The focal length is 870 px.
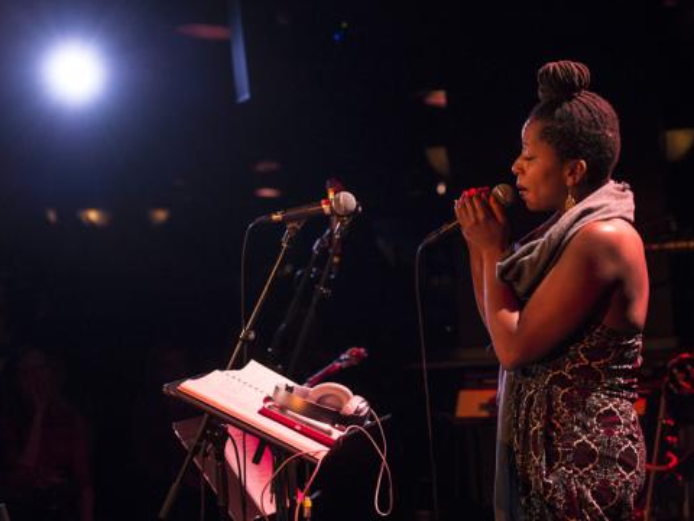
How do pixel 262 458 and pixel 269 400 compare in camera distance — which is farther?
pixel 262 458

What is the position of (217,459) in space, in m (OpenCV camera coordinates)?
(-0.37, 0.56, 2.47)

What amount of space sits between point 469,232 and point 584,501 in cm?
59

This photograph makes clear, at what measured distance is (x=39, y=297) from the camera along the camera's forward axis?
8.28 metres

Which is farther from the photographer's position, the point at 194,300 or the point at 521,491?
the point at 194,300

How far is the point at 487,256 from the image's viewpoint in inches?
72.1

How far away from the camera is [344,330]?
222 inches

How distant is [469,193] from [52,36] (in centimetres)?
533

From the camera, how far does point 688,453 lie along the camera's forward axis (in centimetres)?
412

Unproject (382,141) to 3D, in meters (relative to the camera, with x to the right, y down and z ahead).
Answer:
(0.30, -1.02, 7.44)

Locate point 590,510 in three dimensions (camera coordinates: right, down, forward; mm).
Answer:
(479, 490, 1704)

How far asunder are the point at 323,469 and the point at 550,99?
10.6 ft

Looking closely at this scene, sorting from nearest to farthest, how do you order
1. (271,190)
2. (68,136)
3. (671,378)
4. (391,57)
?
(671,378) → (391,57) → (68,136) → (271,190)

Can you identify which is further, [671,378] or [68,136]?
[68,136]

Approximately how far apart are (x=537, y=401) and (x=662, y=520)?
2960 mm

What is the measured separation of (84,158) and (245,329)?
8.43 m

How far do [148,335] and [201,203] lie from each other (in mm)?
5354

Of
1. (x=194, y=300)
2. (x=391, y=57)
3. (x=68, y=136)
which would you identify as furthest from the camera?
(x=68, y=136)

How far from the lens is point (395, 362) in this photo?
5.12 metres

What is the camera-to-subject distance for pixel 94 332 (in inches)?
264

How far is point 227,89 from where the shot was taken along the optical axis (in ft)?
28.3

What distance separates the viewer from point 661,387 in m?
3.89

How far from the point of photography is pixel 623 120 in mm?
4686
